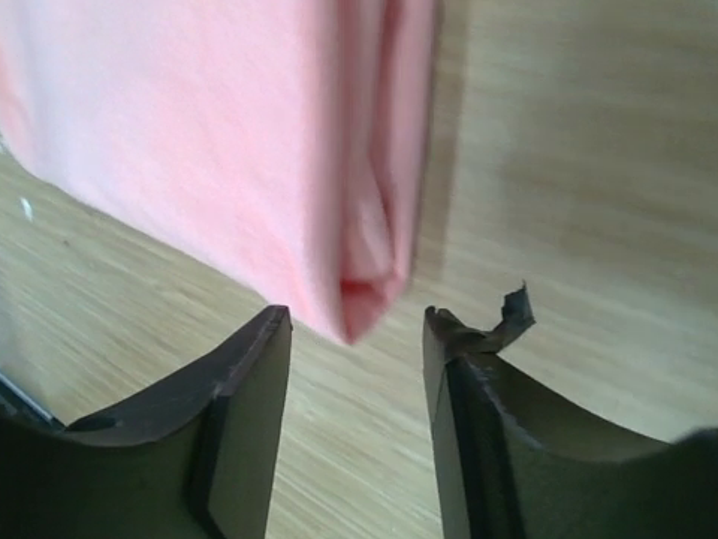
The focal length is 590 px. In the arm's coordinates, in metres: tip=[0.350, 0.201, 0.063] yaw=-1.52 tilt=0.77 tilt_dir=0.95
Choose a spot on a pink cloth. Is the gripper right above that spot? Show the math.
Pink cloth: pixel (205, 57)
Going straight down, the gripper lands at: (451, 253)
Offset right in the image ~ -0.060 m
Offset up in the image ~ 0.059 m
Image right, in the arm's axes = (cos(yaw), sin(yaw)) = (cos(-1.52), sin(-1.52)) = (0.051, -0.999)
Image up, in the arm's axes = (-sin(yaw), cos(yaw)) = (0.999, 0.051)
Move = offset right * image right + offset up * image up = -0.060 * (0.051, -0.999) + 0.059 * (0.999, 0.051) = (0.056, 0.063) m
Goal = tip + move = (0.350, 0.201) + (0.056, 0.063) = (0.406, 0.264) m
Length of the move = sqrt(0.056**2 + 0.063**2) = 0.084 m
Lined up (within 0.02 m)? 0.084 >= 0.02, so no
